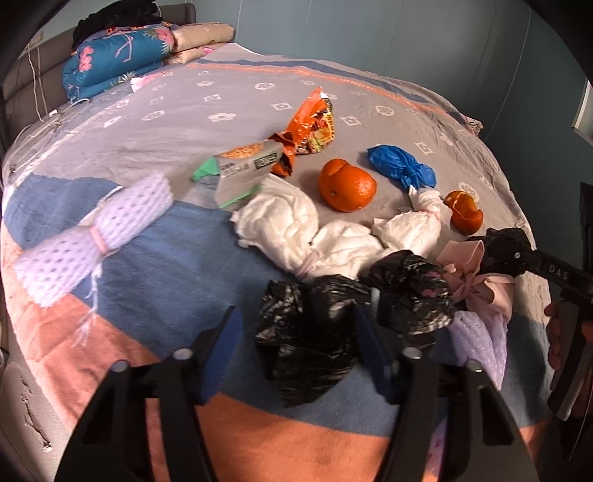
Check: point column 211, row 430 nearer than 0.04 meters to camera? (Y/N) N
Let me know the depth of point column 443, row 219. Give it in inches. Relative to the camera, point column 443, row 219 sits at a depth of 7.8 inches.
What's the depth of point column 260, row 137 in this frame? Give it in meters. Point column 260, row 137 sits 0.291 meters from the camera.
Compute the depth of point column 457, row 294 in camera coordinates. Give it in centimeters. The camera is separated from point column 457, row 294 by 15.6 centimeters.
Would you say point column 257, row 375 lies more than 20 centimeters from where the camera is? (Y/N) N
